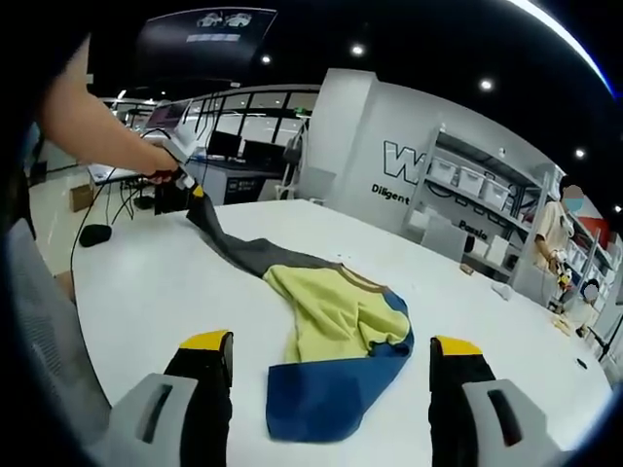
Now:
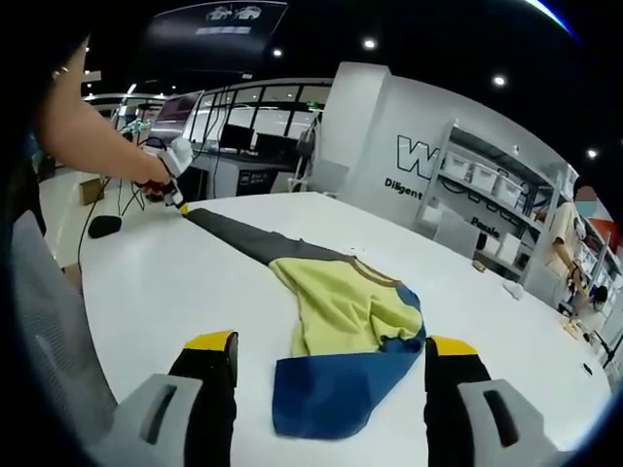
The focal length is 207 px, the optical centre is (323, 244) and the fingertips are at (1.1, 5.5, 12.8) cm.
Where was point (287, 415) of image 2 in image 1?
[280, 420]
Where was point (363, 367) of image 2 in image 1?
[353, 372]
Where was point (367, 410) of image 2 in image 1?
[358, 414]
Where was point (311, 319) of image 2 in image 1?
[304, 326]
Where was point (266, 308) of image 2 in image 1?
[258, 316]
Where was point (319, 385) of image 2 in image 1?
[311, 391]
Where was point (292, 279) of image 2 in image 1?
[284, 287]
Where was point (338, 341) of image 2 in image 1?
[328, 346]
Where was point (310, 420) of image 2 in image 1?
[303, 425]
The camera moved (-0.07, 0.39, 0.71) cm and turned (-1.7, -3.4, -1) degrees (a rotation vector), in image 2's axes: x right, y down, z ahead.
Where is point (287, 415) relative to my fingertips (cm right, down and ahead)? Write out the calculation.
Match in image 1: (280, 420)
Lens distortion: too large to triangulate
Depth ≈ 14.1 cm
Right of the camera ≈ -3.5 cm
Down from the camera ≈ 16.1 cm
Offset = (right, down, depth) - fingertips = (-3.5, 16.1, 14.1) - (1.1, 5.5, 12.8) = (-4.6, 10.6, 1.3) cm
If I closed now, would that point be between the fingertips? no
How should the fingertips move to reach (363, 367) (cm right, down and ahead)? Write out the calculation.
Match in image 1: (353, 372)
Lens distortion: too large to triangulate
Depth ≈ 18.5 cm
Right of the camera ≈ 4.1 cm
Down from the camera ≈ 12.9 cm
Offset = (right, down, depth) - fingertips = (4.1, 12.9, 18.5) - (1.1, 5.5, 12.8) = (3.0, 7.4, 5.7) cm
If I closed now, would that point be between the fingertips? no
